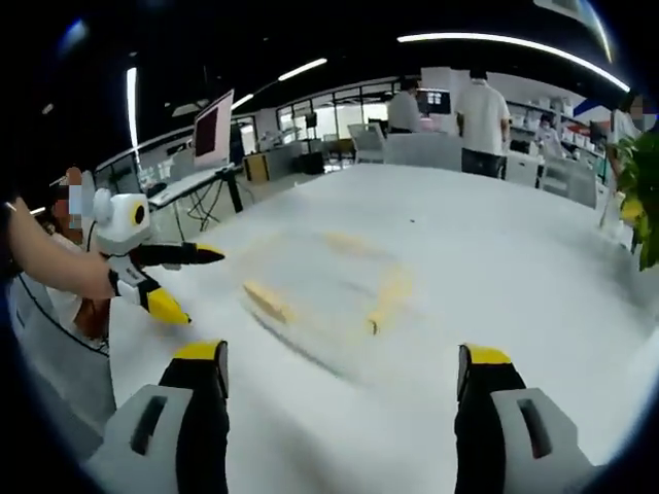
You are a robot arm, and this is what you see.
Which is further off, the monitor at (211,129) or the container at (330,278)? the monitor
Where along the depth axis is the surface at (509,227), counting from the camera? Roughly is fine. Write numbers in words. three hundred fifty-seven millimetres
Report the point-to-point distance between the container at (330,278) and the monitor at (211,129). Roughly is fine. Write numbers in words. six hundred eighty-four millimetres
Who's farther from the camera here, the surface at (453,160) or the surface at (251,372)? the surface at (453,160)
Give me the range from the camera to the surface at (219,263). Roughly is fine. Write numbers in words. three hundred seventy-four millimetres
